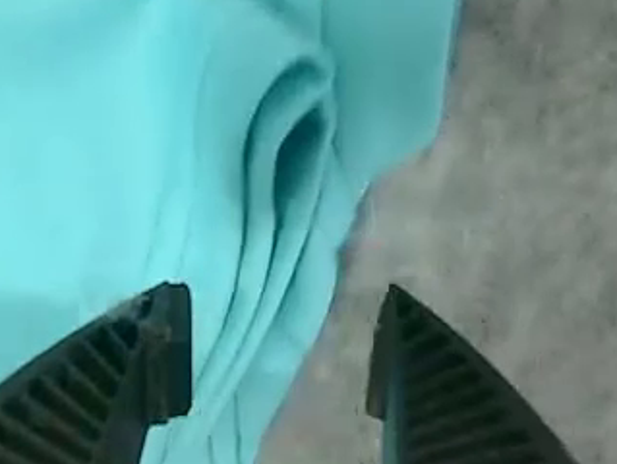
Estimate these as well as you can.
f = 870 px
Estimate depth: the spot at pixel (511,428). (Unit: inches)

Maybe 4.0 in.

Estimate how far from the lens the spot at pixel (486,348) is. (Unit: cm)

Roughly 20.0 cm from the viewpoint.

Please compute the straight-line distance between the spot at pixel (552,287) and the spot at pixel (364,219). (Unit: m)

The distance is about 0.044 m.

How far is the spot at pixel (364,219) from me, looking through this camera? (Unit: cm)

That's 18.8 cm.

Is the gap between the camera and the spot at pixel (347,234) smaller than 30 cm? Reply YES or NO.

YES

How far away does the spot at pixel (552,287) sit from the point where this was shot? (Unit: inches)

Depth: 7.7 in.

